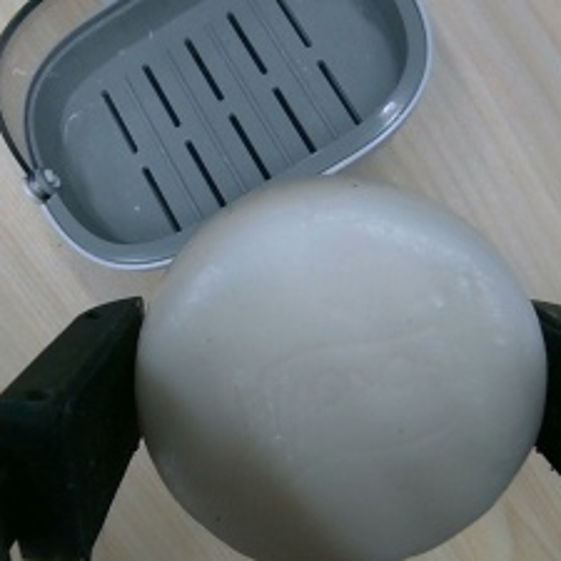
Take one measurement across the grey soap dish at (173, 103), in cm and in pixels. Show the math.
Real span ≈ 14.1 cm
Opposite edges: (3, 133), (387, 133)
Span in pixels = 387 − 3 = 384 px
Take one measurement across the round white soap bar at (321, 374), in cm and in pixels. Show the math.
Real span ≈ 5.8 cm
Opposite edges: (138, 374), (544, 374)
Span in pixels = 544 − 138 = 406 px
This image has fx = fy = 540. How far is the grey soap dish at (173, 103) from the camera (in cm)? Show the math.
Distance = focal length × real span / span in pixels = 540 × 14.1 / 384 = 19.8 cm
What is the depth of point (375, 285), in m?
0.070
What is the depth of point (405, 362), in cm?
7.0
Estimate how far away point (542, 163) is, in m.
0.214
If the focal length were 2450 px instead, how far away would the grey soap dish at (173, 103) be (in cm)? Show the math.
Distance = focal length × real span / span in pixels = 2450 × 14.1 / 384 = 90.0 cm
